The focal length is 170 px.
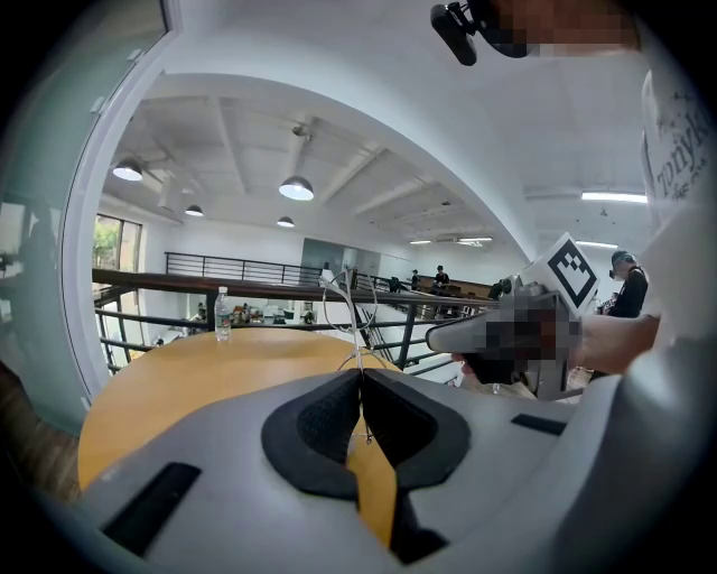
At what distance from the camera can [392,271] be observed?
26.047 ft

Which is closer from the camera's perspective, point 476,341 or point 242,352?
point 476,341

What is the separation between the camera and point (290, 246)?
239.80 inches

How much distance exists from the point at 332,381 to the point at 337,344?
745 millimetres

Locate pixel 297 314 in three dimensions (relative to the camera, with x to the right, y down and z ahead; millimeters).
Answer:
(-2433, 1118, 6499)

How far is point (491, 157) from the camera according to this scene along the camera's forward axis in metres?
1.516

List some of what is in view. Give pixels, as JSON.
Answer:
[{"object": "wire-frame glasses", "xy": [350, 305]}]

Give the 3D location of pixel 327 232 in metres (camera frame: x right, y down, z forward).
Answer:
(-1.214, -2.153, 6.487)

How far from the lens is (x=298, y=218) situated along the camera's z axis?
19.457 ft

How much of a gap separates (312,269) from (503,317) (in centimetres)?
672.5

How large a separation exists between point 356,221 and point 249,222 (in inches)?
165.44

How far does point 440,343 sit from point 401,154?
1.566 metres

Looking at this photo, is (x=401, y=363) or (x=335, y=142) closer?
(x=401, y=363)

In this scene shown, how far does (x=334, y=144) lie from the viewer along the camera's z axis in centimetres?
291.1

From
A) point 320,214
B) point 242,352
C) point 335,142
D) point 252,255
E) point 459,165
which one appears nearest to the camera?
point 242,352

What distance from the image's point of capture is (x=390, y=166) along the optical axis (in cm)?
338.5

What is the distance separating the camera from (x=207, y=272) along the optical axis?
15.794 ft

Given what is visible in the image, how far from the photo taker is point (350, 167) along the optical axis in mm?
3714
